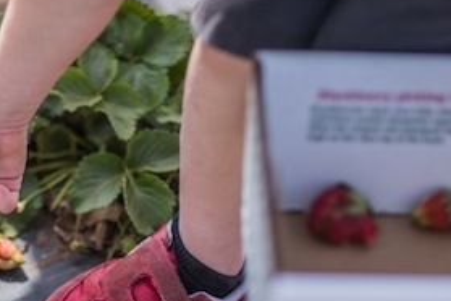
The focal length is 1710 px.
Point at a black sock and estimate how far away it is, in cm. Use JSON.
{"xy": [201, 271], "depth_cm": 110.0}
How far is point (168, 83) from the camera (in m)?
1.287
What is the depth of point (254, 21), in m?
0.934
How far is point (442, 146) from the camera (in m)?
0.924
